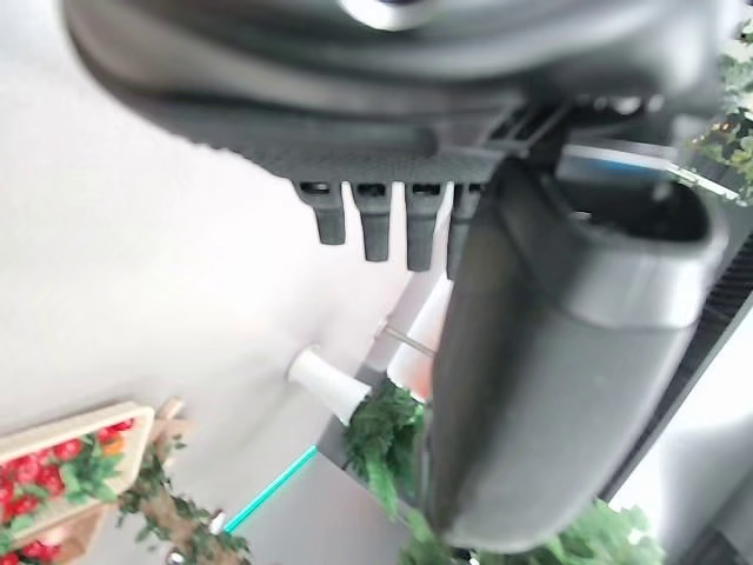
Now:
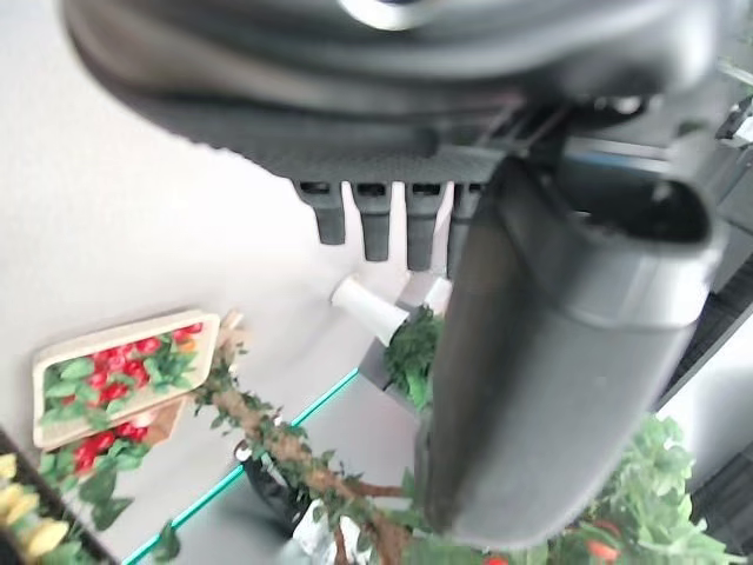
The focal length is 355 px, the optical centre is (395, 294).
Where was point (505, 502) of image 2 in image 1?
on the gripper
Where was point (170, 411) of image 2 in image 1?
[88, 522]
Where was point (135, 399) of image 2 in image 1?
[47, 512]
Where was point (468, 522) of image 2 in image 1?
on the gripper
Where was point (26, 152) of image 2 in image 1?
out of view
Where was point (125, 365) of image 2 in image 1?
[37, 474]
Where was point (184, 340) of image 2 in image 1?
[110, 440]
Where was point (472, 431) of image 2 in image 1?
on the gripper
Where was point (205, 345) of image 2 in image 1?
[134, 444]
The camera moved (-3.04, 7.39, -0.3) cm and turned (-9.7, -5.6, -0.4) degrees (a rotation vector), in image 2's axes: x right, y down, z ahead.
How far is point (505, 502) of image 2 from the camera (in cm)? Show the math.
Match in image 1: it moves with the camera, so can't triangulate
Depth ≈ 7.9 cm
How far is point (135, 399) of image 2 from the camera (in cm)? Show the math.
Match in image 1: (47, 512)
Lens distortion: too large to triangulate
Depth ≈ 101.9 cm
